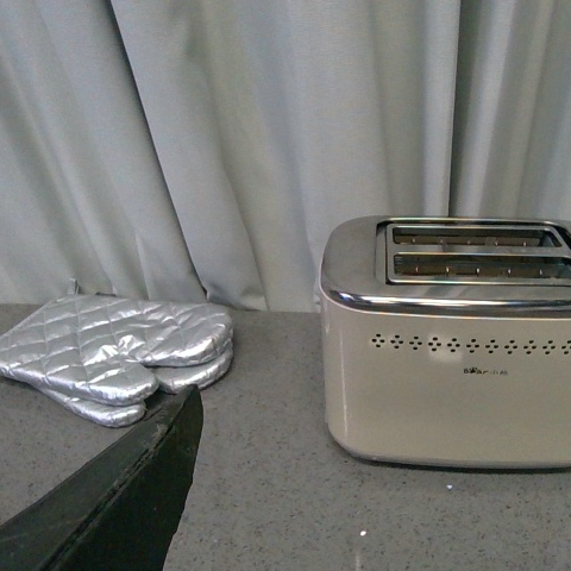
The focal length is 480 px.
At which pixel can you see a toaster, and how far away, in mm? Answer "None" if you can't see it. column 481, row 346, 334 mm
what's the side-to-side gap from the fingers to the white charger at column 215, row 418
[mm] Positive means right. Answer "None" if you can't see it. None
